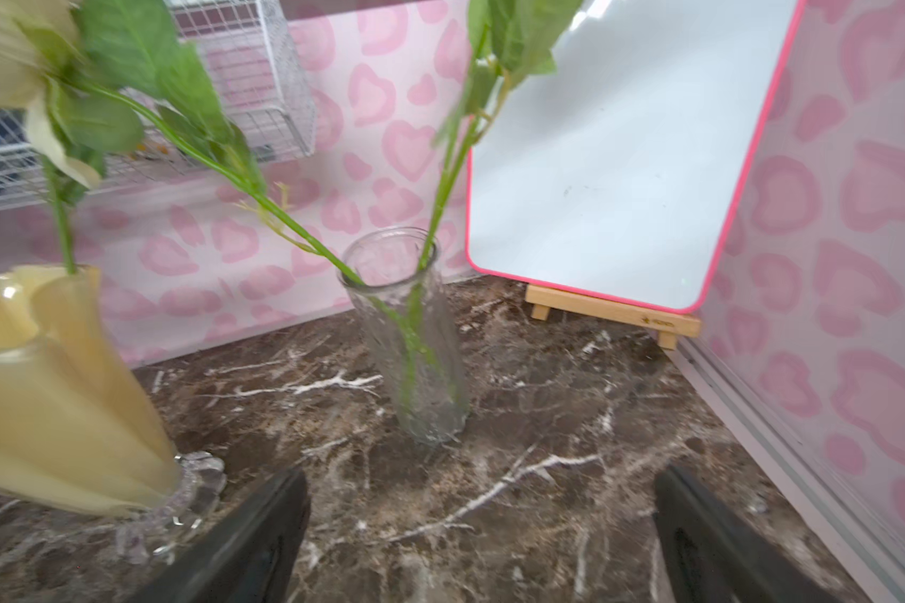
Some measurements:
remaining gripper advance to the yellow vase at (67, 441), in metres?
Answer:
Approximately 0.112 metres.
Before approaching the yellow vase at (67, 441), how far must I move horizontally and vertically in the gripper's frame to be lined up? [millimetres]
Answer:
You'd move 285 millimetres left and 115 millimetres down.
